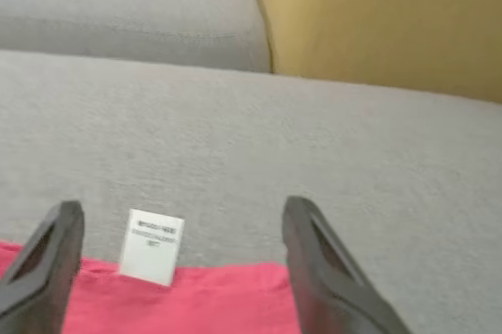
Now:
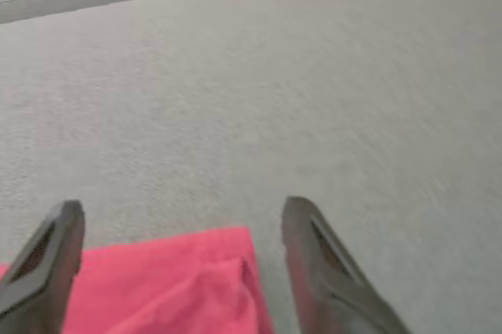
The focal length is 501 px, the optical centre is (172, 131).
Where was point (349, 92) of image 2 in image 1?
[447, 295]
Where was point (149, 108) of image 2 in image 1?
[204, 248]
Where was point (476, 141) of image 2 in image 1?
out of view
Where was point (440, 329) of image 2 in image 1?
out of view
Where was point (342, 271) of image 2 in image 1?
on the gripper
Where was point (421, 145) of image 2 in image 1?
out of view
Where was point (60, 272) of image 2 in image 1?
on the gripper
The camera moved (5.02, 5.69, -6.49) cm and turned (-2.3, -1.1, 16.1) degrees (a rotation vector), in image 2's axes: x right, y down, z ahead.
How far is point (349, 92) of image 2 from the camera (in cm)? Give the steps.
Same point in image 1: (447, 295)
Lens distortion: small
Without the rotation = (447, 295) rotated by (2.3, 1.1, -16.1) degrees = (489, 191)
Parallax in x = 489 − 349 = 140 px
Pixels from centre = 489 − 172 = 317 px
Depth = (focal length × move right − pixels from centre × move ahead) ÷ parallax = (501 × 5.02 − 317 × (-6.49)) ÷ 140 = (2515.02 − (-2057.33)) ÷ 140 = 4572.35 ÷ 140 = 32.7 cm
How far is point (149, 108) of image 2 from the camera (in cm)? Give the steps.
Same point in image 1: (204, 248)
Lens distortion: small
Without the rotation = (204, 248) rotated by (2.3, 1.1, -16.1) degrees = (241, 213)
Parallax in y = 213 − 108 = 105 px
Pixels from centre = 213 − 131 = 82 px
Depth = (focal length × move down − pixels from centre × move ahead) ÷ parallax = (501 × 5.69 − 82 × (-6.49)) ÷ 105 = (2850.69 − (-532.18)) ÷ 105 = 3382.87 ÷ 105 = 32.2 cm
